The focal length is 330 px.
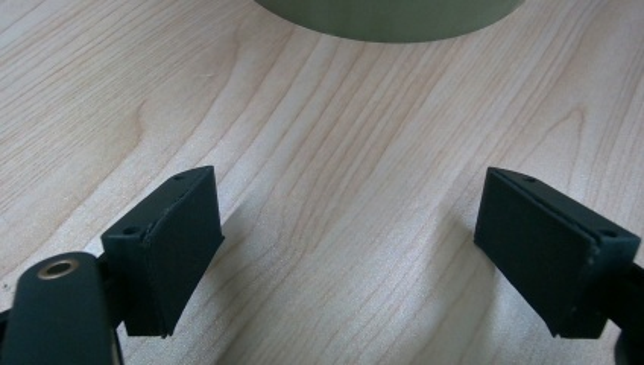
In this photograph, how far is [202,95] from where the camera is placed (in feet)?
0.414

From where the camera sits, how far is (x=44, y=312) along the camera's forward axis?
1.97 inches

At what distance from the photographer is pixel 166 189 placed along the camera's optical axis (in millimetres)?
77

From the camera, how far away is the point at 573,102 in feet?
0.408

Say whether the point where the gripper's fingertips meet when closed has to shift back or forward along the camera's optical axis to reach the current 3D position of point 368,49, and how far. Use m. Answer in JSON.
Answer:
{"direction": "forward", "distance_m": 0.023}

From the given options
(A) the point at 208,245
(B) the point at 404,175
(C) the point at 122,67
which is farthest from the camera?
(C) the point at 122,67

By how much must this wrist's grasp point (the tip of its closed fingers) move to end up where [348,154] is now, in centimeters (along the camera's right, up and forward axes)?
(0.0, 1.7, 0.1)

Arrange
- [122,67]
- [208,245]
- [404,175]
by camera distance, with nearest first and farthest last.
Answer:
[208,245] < [404,175] < [122,67]

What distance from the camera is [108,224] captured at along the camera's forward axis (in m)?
0.103

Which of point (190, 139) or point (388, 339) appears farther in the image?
point (190, 139)

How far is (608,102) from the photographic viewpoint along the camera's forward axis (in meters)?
0.124

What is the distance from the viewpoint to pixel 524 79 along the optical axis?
0.130m

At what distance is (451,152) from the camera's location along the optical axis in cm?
11.4

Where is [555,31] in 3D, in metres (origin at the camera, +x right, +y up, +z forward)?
(0.101, 0.066, 0.142)

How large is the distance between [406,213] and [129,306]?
0.254 ft

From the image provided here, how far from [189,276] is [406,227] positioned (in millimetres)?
63

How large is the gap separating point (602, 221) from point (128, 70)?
15.8 centimetres

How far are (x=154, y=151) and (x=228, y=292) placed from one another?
0.057 metres

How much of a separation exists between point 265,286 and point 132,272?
1.59 inches

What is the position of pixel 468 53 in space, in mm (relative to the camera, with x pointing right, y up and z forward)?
(61, 53, 136)

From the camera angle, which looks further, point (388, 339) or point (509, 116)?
point (509, 116)

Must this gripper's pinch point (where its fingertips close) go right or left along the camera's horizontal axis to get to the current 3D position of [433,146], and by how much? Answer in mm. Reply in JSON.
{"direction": "right", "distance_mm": 30}

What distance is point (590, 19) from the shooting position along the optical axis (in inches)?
5.74

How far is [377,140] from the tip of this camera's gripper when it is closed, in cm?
2.5

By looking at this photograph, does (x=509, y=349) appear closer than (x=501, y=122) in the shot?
Yes

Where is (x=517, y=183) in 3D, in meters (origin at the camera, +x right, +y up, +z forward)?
(0.046, 0.000, 0.077)

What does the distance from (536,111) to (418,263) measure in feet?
0.251
